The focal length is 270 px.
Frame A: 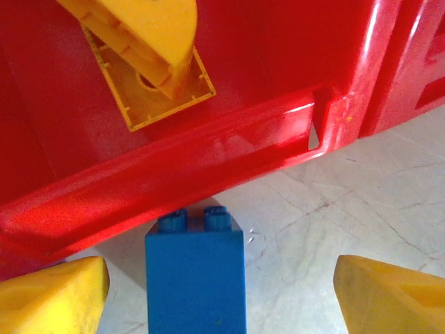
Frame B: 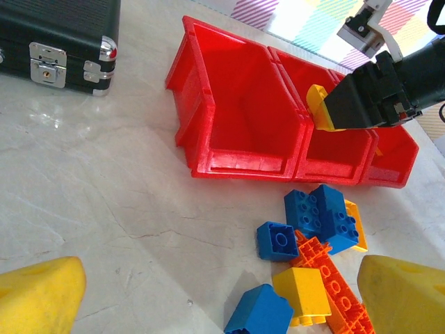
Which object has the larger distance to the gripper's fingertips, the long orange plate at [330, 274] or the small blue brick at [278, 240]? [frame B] The long orange plate.
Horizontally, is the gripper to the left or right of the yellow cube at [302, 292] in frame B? Left.
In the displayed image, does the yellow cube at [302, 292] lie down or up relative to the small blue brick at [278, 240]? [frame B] Down.
